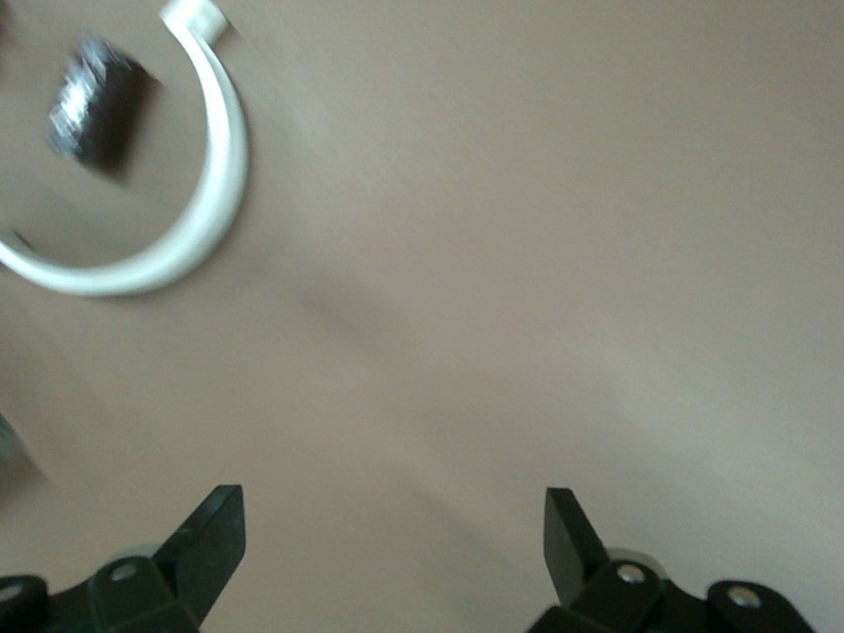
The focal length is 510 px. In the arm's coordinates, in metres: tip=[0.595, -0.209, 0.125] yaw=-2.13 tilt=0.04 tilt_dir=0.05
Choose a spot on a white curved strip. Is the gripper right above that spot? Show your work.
White curved strip: at (198, 23)
Where the gripper would land: (414, 418)
Error right in the image ≈ -0.108 m
Error up in the image ≈ 0.216 m
Image right, in the arm's axes = (cos(yaw), sin(yaw)) = (cos(-2.13), sin(-2.13)) = (-0.531, -0.848)
Image up, in the arm's axes = (-sin(yaw), cos(yaw)) = (0.848, -0.531)
Move = error right × image right + error up × image up = -0.108 × (-0.531, -0.848) + 0.216 × (0.848, -0.531) = (0.241, -0.023) m
Goal = tip + move = (0.595, -0.209) + (0.241, -0.023) = (0.836, -0.232) m
Length of the move = √(0.241² + (-0.023)²) = 0.242 m
Lined up (within 0.02 m)? 0.242 ≥ 0.02, so no
